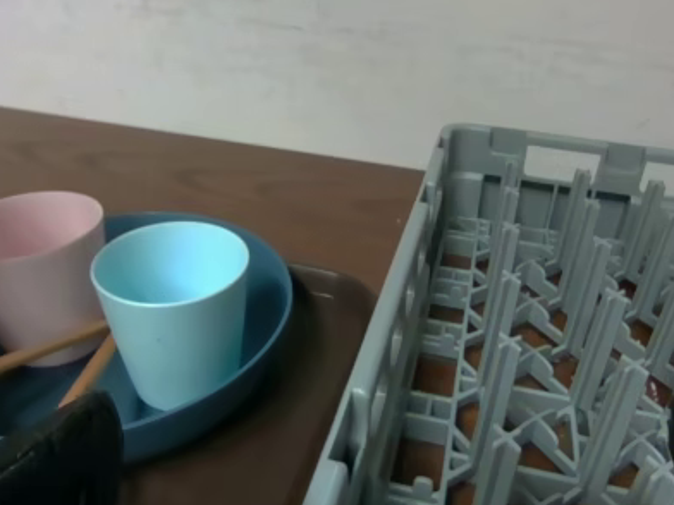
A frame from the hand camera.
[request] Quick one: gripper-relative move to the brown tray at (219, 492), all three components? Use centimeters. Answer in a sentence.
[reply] I'd say 8.0cm to the left, 15.4cm down and 12.0cm forward.
